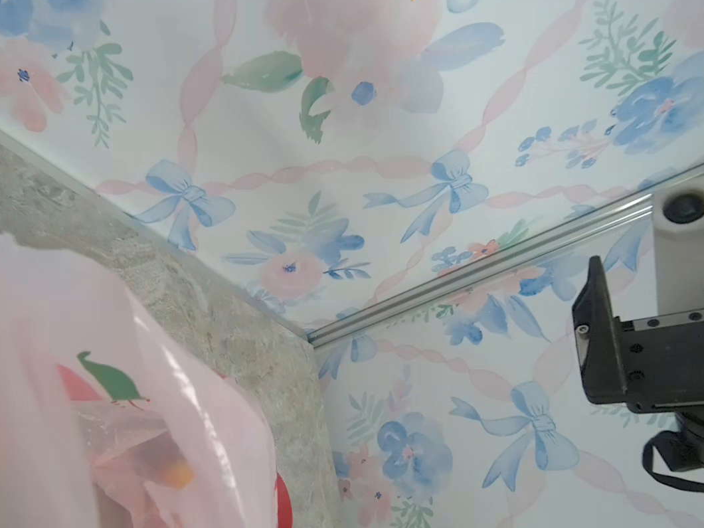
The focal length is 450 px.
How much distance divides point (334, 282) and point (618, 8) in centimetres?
51.6

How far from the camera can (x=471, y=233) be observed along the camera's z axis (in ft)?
2.892

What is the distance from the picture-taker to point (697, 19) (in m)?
0.656

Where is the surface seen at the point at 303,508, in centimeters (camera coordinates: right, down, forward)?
(-8.0, 37.8, 69.5)

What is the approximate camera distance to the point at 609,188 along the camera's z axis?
0.878 meters

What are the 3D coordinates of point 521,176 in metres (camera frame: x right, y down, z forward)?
(0.250, -0.119, 0.795)

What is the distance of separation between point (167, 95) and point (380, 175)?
32.6 cm

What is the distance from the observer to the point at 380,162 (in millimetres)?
684

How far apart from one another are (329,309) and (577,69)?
543mm

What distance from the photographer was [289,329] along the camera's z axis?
0.947 meters

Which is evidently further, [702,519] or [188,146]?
[702,519]

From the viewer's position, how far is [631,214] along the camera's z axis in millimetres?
897

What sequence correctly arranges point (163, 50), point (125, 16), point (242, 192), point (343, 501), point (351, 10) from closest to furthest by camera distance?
point (125, 16)
point (163, 50)
point (351, 10)
point (242, 192)
point (343, 501)

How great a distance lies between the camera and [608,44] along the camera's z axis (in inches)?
25.47

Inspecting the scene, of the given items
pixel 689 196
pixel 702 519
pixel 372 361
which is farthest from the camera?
pixel 372 361

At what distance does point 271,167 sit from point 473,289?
51.6 centimetres

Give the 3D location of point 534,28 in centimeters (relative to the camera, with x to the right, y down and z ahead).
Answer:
(19.2, -24.0, 59.7)

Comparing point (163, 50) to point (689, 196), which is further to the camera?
point (163, 50)

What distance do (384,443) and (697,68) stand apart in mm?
692

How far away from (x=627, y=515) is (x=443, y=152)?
1.864 ft

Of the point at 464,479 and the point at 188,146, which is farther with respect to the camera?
the point at 464,479

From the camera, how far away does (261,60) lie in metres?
0.507

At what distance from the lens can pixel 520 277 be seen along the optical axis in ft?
3.086
